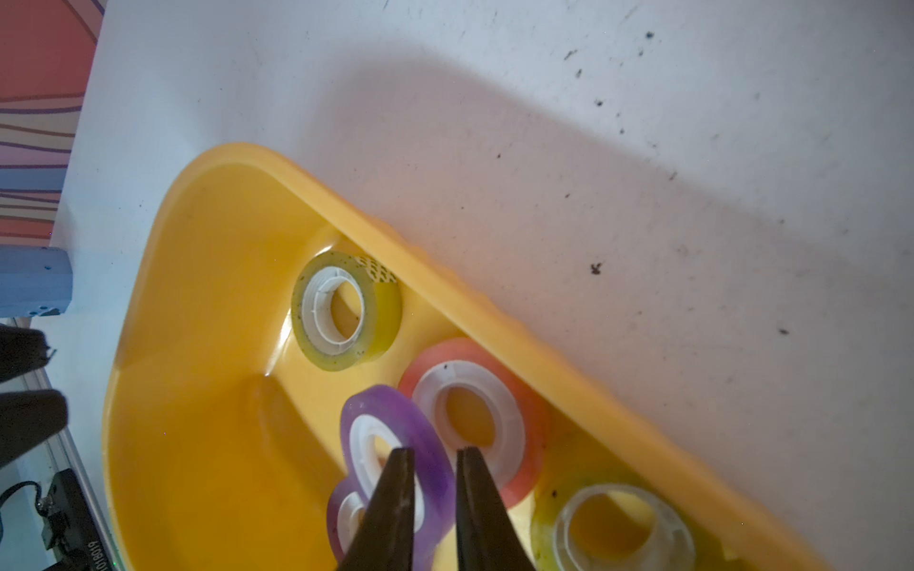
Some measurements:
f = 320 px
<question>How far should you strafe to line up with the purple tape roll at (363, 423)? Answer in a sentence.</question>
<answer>The lateral offset of the purple tape roll at (363, 423) from the gripper fingertips is 2.8 cm to the left.</answer>
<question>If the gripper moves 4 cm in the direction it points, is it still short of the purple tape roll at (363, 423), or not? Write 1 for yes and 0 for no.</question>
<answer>0</answer>
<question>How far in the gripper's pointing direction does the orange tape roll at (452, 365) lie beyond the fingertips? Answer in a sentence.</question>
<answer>Counting only the direction the gripper points, the orange tape roll at (452, 365) is ahead of the jaw tips by 2.9 cm.</answer>
